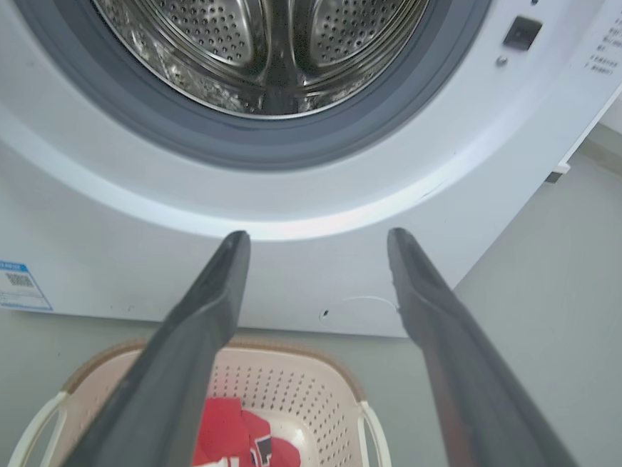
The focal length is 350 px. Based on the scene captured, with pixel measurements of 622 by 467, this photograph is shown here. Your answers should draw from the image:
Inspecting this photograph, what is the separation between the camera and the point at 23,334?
1.638ft

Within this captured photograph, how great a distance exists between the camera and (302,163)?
341mm

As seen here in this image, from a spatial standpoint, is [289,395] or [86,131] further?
[289,395]

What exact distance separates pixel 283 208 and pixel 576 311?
2.366 ft

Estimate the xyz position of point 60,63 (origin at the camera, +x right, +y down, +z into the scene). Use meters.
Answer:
(-0.195, -0.132, 0.269)

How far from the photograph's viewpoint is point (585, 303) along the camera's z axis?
75.0 cm

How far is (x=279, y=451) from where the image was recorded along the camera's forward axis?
16.27 inches

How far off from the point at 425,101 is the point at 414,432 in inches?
17.83

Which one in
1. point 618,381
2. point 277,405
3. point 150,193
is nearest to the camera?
point 150,193

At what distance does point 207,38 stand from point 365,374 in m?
0.624

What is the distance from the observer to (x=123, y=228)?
1.225ft

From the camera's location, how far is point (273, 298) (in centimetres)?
47.6

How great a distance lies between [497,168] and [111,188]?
37.5cm

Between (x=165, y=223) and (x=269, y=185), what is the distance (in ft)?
0.378

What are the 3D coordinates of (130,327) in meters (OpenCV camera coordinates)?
(-0.265, 0.137, 0.527)

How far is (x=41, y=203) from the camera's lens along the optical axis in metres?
0.347

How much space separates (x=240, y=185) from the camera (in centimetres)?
35.9

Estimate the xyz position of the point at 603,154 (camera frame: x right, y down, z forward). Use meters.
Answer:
(1.131, -0.304, 1.268)

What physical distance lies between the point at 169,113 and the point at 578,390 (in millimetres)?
765

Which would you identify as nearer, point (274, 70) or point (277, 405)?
point (277, 405)

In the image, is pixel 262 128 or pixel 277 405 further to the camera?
pixel 277 405

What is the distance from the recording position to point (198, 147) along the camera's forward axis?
1.073 ft

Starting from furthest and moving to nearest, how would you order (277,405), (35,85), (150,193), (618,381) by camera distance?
1. (618,381)
2. (277,405)
3. (150,193)
4. (35,85)
